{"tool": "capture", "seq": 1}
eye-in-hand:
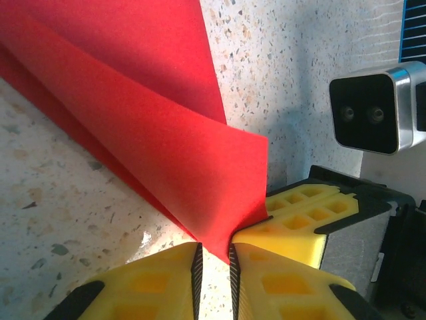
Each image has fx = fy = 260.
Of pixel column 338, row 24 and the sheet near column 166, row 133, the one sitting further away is pixel column 338, row 24.
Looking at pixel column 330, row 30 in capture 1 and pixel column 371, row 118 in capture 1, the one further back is pixel column 330, row 30 in capture 1.
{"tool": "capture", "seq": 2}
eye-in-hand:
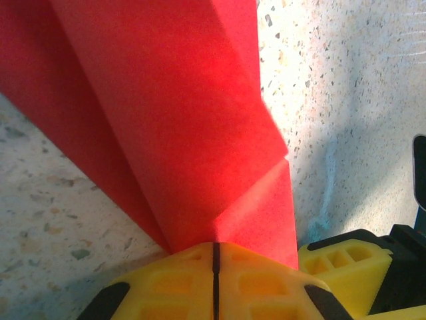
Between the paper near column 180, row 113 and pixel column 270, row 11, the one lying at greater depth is pixel column 270, row 11.
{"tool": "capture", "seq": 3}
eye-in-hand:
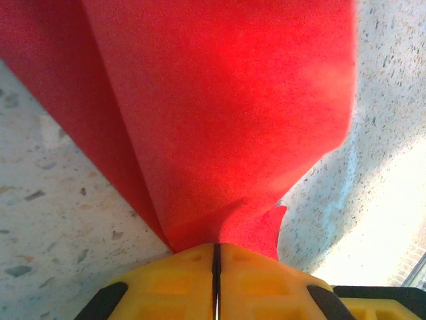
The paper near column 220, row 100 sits 75mm from the camera.
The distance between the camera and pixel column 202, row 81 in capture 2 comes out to 71mm.
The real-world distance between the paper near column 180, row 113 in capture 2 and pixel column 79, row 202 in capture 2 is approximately 34mm.
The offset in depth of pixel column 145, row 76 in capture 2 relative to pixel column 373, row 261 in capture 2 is -64mm.
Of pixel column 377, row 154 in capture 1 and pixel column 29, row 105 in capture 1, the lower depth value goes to pixel column 29, row 105 in capture 1.
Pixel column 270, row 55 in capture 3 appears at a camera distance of 82mm.
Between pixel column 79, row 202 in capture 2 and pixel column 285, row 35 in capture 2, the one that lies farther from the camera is pixel column 285, row 35 in capture 2.
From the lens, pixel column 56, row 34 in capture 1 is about 66mm away.
